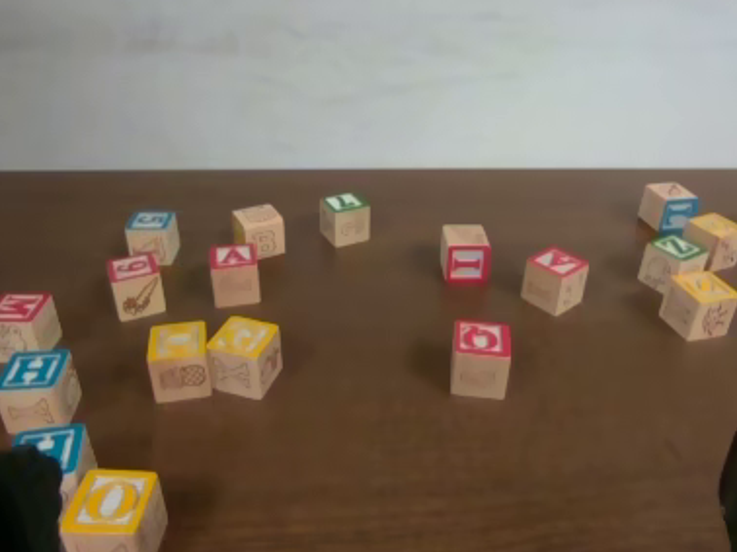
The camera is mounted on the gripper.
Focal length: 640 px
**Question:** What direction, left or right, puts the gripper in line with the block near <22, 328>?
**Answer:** left

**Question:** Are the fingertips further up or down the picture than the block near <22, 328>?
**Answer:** down

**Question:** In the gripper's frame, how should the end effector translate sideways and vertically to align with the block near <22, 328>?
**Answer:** 0.201 meters to the left, 0.126 meters down

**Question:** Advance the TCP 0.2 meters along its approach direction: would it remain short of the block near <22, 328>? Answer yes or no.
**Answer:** yes

